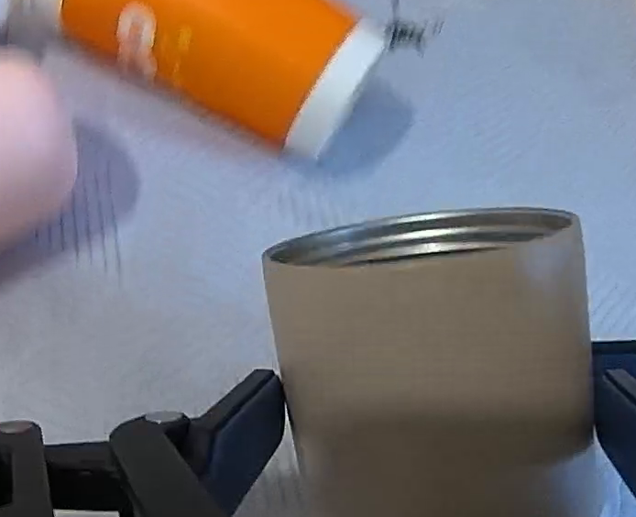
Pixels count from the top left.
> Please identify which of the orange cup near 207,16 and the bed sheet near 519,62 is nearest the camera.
orange cup
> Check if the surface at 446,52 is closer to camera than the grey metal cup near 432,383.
no
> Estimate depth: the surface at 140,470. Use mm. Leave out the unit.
88
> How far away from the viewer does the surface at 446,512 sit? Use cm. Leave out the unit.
12.5
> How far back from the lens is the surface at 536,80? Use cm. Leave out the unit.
36.5
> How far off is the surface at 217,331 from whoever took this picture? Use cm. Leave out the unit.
24.0
